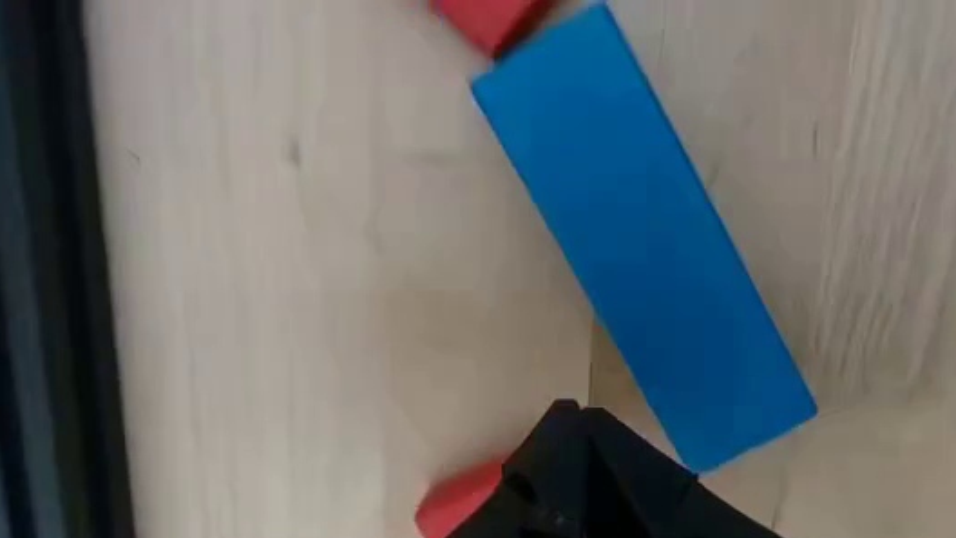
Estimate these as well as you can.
How wide does the blue rectangular bar measure? 0.027m
From this vantage point, how far off is the blue rectangular bar? 0.105m
How long is the blue rectangular bar physically? 0.083m
